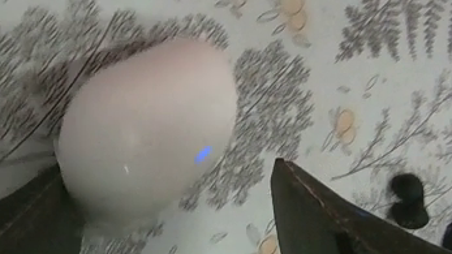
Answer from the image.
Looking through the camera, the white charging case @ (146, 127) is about 127 mm away.
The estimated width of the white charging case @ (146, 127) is 56 mm.
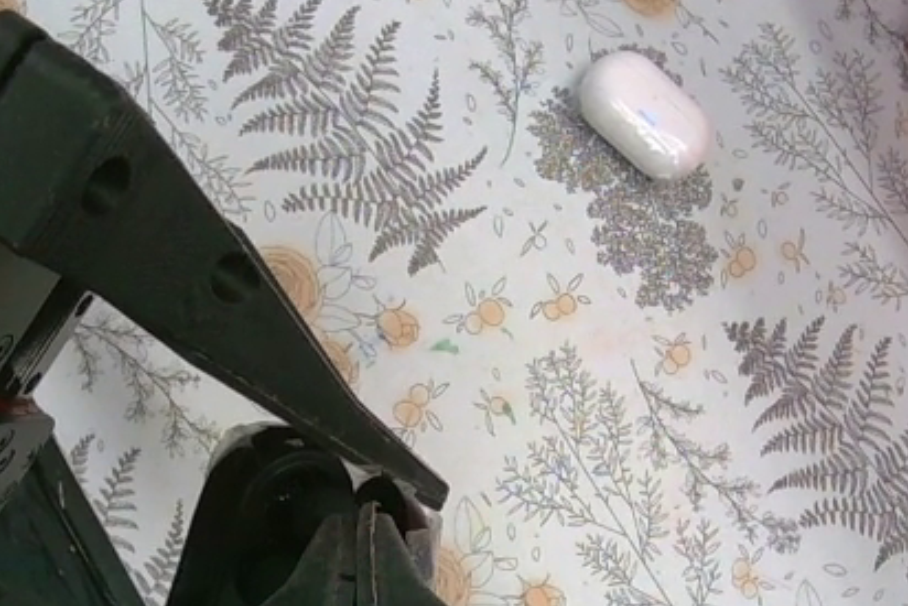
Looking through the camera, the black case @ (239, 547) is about 159 mm away.
